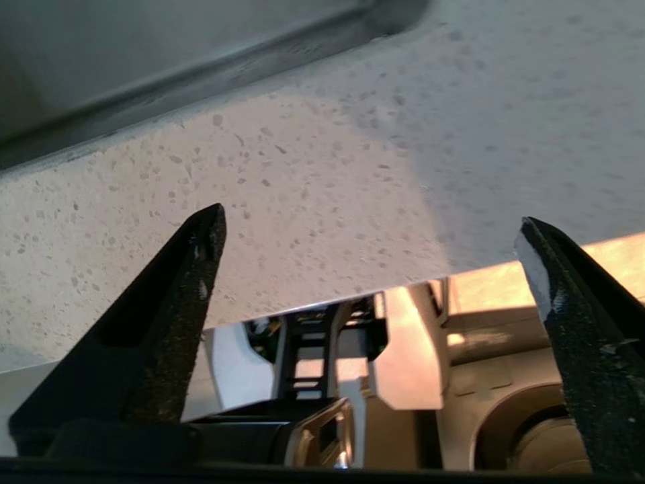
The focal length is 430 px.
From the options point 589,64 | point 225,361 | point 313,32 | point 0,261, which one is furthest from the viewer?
point 225,361

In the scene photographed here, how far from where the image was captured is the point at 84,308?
0.728 ft

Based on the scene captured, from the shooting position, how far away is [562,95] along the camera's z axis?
0.505ft

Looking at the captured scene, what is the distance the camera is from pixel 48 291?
0.719 feet

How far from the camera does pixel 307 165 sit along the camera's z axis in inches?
6.92

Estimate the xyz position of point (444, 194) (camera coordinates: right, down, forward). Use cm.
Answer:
(5.0, -1.9, 17.6)

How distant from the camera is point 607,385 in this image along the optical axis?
0.080m

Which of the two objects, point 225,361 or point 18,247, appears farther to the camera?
point 225,361

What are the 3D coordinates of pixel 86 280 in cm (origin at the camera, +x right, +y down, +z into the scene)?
(-11.5, 1.9, 21.4)

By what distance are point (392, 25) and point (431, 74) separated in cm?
2.6

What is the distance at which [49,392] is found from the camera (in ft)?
0.227

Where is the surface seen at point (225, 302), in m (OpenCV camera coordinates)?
(-0.047, 0.030, 0.213)

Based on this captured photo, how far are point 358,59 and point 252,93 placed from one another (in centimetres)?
4.3

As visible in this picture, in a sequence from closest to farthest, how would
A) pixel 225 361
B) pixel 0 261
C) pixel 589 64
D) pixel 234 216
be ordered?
pixel 589 64
pixel 234 216
pixel 0 261
pixel 225 361

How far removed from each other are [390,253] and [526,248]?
3.10 inches

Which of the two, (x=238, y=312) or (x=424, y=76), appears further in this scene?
(x=238, y=312)

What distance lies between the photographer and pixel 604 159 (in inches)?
6.41

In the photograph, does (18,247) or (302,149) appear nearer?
(302,149)

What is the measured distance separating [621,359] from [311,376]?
2.813 feet

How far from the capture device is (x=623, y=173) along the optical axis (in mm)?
164

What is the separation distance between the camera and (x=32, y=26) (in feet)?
1.236

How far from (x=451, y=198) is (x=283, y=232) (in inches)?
2.87

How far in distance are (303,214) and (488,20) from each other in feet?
0.326
